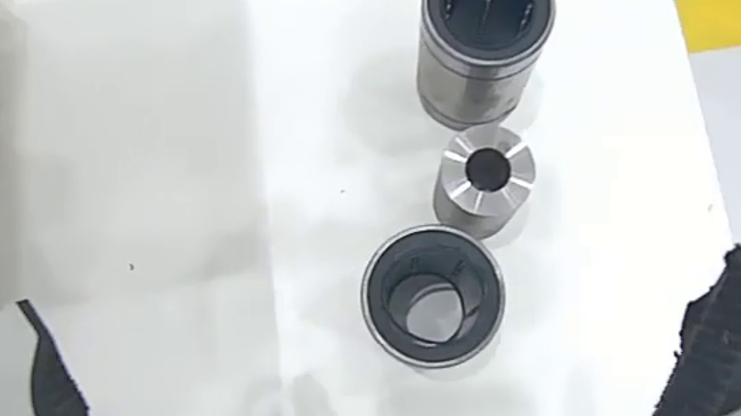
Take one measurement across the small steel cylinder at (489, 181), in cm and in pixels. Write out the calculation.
Real size ~ 3.8 cm
Edge pixels: (439, 161), (527, 197)
Size in pixels = sqrt((527 - 439)**2 + (197 - 161)**2) = 95 px
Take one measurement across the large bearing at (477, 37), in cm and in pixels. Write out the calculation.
Real size ~ 4.7 cm
Edge pixels: (421, 33), (543, 42)
Size in pixels = sqrt((543 - 421)**2 + (42 - 33)**2) = 122 px
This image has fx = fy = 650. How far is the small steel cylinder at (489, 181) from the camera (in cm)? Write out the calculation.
Depth = focal length * real size / size in pixels = 650 * 3.8 / 95 = 26.0 cm
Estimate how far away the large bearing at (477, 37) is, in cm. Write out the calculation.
Depth = focal length * real size / size in pixels = 650 * 4.7 / 122 = 25.0 cm
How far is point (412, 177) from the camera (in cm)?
31.1
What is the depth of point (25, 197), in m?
0.31
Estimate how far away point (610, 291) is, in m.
0.30
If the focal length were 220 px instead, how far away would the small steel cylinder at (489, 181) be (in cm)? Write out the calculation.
Depth = focal length * real size / size in pixels = 220 * 3.8 / 95 = 8.8 cm
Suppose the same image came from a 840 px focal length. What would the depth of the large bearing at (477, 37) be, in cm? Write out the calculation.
Depth = focal length * real size / size in pixels = 840 * 4.7 / 122 = 32.4 cm
